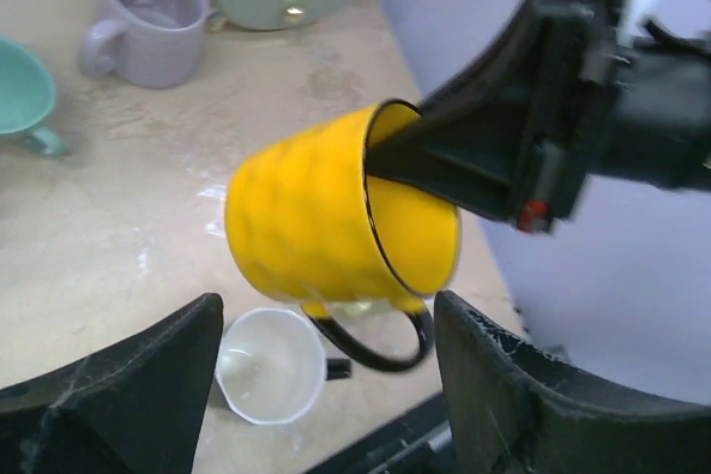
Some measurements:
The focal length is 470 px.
Operator: Should the hand be moved left or right to match up with the blue mug?
Robot: left
Operator: In gripper-forward terms, how far away is the blue mug from the tips (m)? Roughly is fine. Number only.
Robot: 0.27
Operator: pointing line of jaws within 0.021 m of the yellow cup
Robot: Yes.
